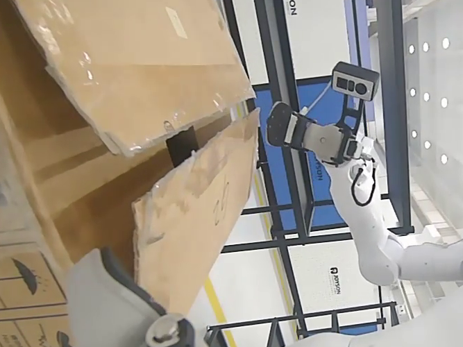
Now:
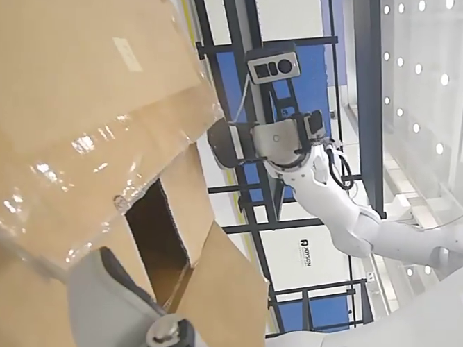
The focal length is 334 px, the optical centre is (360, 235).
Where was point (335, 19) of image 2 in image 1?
[362, 59]
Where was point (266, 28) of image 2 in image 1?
[299, 69]
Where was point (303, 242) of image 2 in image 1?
[333, 270]
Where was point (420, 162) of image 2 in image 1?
[449, 192]
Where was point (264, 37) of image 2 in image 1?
[298, 78]
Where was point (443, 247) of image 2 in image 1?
out of view
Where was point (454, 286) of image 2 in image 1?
out of view
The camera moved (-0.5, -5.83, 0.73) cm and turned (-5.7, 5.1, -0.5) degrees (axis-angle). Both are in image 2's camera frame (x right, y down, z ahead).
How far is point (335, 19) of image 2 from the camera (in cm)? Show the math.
Same point in image 1: (362, 59)
Lens distortion: too large to triangulate
Depth ≈ 261.9 cm
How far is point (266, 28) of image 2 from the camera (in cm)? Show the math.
Same point in image 1: (299, 69)
Lens distortion: too large to triangulate
Depth ≈ 260.0 cm
